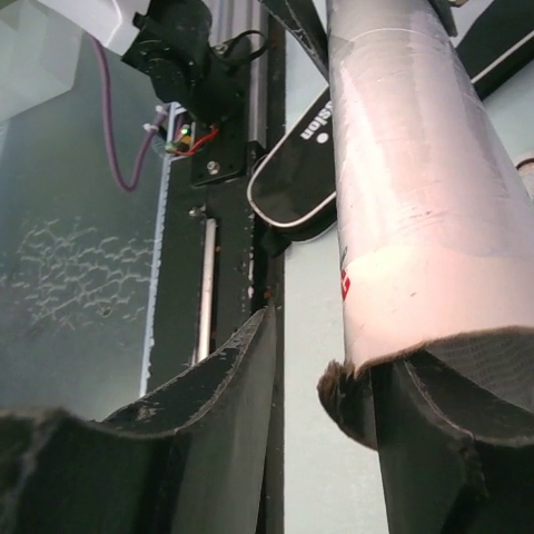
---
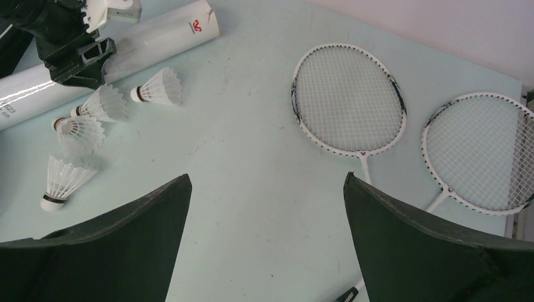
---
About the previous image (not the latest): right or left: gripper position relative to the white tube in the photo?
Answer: left
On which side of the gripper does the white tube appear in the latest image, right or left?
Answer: left
